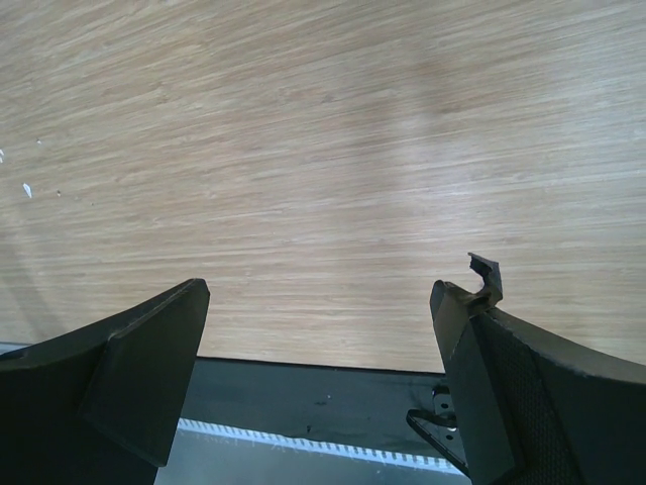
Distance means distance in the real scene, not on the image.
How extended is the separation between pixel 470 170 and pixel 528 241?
65 millimetres

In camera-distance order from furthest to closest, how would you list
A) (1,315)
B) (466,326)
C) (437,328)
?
(1,315)
(437,328)
(466,326)

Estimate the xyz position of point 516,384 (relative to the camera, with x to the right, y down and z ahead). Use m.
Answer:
(0.041, 0.031, 0.085)

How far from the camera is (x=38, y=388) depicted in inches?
2.47

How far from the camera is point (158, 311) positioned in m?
0.11

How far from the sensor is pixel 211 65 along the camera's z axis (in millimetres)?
294

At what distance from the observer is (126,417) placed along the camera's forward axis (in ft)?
0.30

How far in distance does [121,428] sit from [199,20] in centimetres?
28.3

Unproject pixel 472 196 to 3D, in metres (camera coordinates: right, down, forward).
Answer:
(0.102, -0.031, 0.273)

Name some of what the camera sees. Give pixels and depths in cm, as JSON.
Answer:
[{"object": "black base strip", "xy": [304, 404], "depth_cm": 42.8}]

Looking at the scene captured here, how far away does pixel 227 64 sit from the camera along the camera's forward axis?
0.948 feet

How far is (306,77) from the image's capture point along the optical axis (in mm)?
274

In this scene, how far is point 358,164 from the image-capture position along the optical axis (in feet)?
0.95

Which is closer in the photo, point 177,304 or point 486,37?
point 177,304

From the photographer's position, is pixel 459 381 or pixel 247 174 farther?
pixel 247 174

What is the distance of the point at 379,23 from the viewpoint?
0.802 feet

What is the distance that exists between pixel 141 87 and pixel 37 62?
0.365ft

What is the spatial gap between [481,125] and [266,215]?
0.18m
